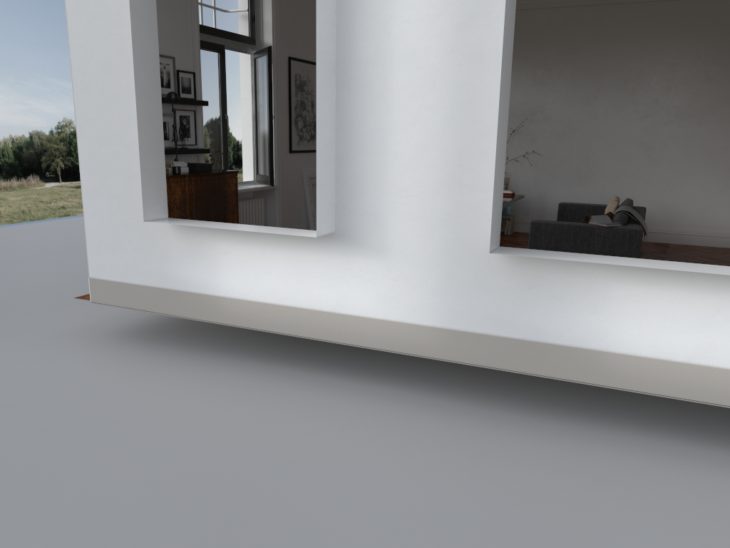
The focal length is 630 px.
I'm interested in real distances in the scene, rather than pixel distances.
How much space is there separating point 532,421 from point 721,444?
126 centimetres

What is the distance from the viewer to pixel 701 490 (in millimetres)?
3750

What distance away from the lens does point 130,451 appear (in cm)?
409

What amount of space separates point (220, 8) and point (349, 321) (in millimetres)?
4984

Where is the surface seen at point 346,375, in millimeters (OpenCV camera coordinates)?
(-163, 755, 5437)

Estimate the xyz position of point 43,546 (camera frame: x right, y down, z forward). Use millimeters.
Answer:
(-1602, 1285, 3145)

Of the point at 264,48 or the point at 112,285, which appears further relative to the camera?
the point at 264,48

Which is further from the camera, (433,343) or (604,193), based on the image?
(604,193)

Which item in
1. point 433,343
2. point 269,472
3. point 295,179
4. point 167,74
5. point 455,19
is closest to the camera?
point 269,472

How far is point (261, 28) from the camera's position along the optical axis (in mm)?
8512

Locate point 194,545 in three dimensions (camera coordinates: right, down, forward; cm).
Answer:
(-85, 129, 317)

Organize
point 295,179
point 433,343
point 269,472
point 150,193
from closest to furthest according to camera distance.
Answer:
point 269,472, point 433,343, point 150,193, point 295,179

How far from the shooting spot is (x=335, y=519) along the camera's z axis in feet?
11.2

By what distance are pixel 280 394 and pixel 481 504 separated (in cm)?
201

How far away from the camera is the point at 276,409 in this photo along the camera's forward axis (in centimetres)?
474

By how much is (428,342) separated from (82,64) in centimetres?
389

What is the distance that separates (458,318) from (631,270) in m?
1.22

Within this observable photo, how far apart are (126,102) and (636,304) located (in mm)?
4400

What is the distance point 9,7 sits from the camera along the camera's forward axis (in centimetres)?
854

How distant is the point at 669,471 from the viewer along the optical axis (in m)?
3.96

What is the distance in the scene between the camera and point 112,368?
551cm

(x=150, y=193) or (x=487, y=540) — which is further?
(x=150, y=193)

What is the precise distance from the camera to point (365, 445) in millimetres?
4223
